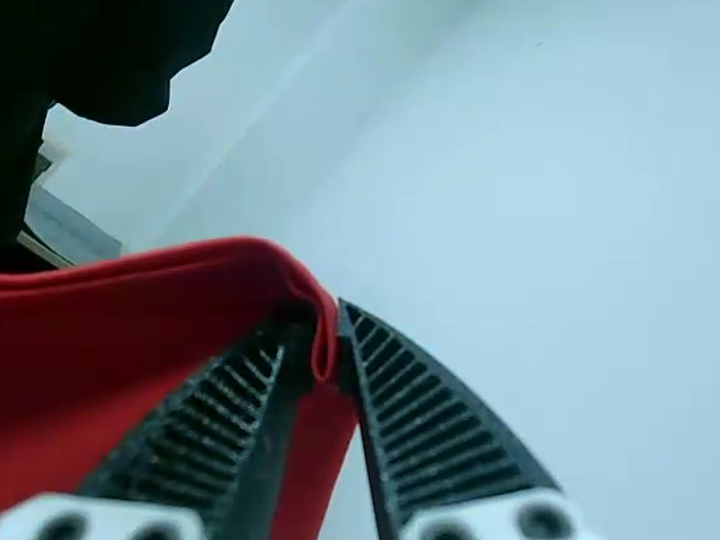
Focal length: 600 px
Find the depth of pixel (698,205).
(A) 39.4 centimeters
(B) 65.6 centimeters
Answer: B
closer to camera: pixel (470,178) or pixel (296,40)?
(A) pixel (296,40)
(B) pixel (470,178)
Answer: B
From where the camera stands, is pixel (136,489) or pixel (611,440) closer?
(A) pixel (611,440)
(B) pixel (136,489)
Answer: B
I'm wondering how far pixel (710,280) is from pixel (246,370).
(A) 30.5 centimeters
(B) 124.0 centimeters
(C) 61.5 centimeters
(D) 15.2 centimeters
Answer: C
